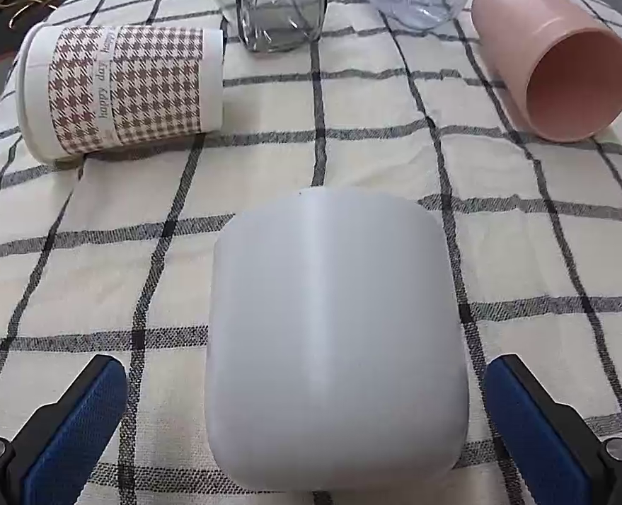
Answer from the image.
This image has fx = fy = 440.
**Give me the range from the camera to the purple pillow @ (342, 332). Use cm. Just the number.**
Not found.

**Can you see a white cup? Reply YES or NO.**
YES.

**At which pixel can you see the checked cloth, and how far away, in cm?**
(557, 265), 16.7 cm

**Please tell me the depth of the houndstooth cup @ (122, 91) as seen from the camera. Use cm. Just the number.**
16.5

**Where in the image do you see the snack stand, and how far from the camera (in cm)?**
Not in the image.

